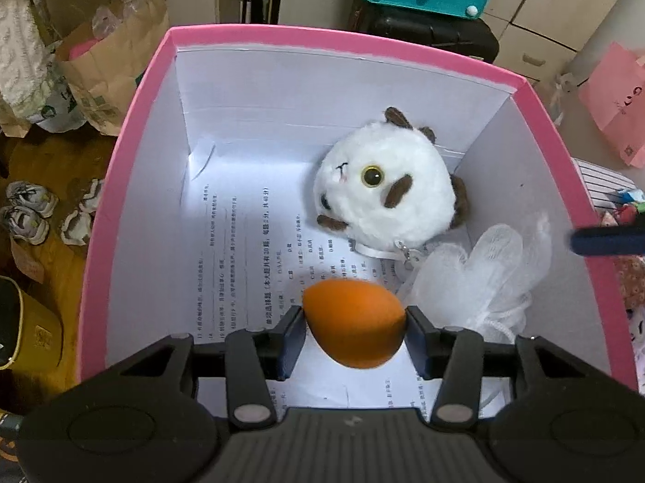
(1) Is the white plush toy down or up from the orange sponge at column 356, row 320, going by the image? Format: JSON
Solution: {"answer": "up"}
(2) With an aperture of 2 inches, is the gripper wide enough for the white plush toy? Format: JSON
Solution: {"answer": false}
